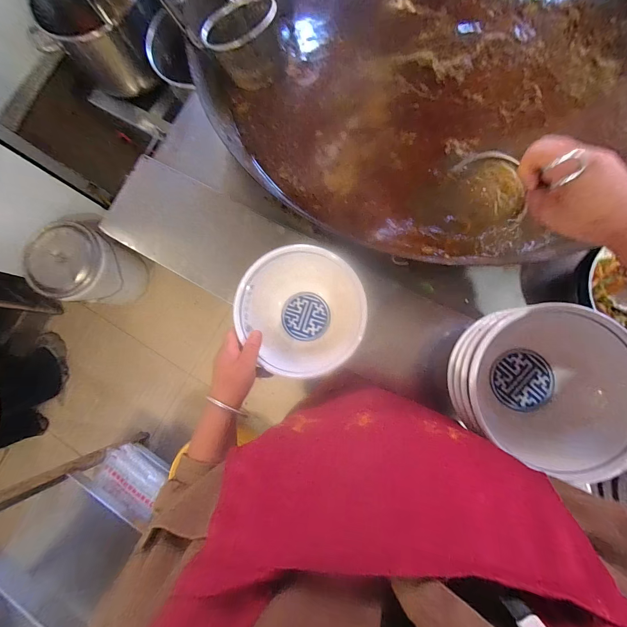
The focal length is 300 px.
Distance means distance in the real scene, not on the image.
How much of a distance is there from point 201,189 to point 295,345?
0.355 m

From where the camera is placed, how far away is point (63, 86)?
110.2 centimetres

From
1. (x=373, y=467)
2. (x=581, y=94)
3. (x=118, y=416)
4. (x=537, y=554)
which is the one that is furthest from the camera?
(x=118, y=416)

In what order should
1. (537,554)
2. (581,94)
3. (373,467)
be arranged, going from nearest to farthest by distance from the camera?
(537,554) < (373,467) < (581,94)

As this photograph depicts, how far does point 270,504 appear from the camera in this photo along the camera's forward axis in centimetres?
20.9

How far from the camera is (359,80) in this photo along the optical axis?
1.765ft

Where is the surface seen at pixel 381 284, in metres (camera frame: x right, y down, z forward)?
(0.118, -0.052, 0.524)

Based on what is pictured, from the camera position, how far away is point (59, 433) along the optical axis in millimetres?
1332

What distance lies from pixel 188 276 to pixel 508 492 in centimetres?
56.0

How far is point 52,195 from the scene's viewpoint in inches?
49.90

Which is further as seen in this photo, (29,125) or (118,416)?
(118,416)

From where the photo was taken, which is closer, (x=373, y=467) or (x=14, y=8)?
(x=373, y=467)

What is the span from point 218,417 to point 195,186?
1.440 ft

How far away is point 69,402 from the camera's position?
4.587 feet

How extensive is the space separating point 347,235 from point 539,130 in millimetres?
371

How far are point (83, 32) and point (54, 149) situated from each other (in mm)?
490

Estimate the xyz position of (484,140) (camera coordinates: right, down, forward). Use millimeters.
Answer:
(292, -297, 510)

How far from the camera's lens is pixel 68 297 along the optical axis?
1.180 metres

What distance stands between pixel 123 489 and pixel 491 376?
126.7 cm

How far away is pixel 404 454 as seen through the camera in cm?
24.2

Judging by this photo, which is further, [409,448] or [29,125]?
[29,125]

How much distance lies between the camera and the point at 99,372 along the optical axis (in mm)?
1477

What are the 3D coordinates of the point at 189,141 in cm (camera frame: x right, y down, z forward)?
(-27.1, -37.5, 63.8)
